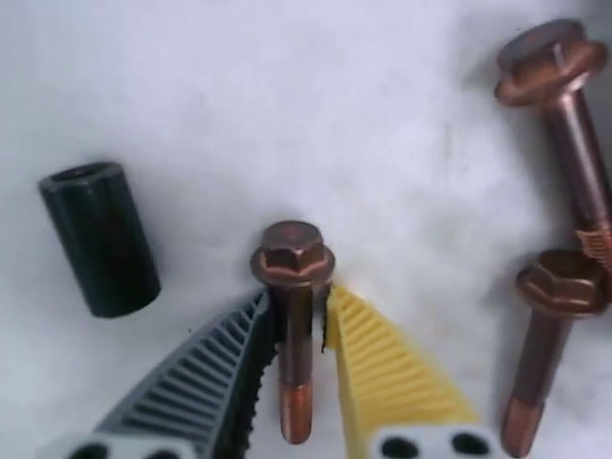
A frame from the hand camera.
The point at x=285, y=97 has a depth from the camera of 0.107 meters.
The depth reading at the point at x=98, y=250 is 0.106 meters.
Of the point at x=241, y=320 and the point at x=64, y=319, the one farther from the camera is the point at x=64, y=319.
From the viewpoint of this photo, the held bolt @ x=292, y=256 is 0.104 meters away.
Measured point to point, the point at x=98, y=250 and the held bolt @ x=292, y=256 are 0.048 meters apart.
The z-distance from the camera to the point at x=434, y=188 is 0.113 meters.
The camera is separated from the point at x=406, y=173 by 0.112 meters.
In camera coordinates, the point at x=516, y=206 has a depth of 0.113 meters.
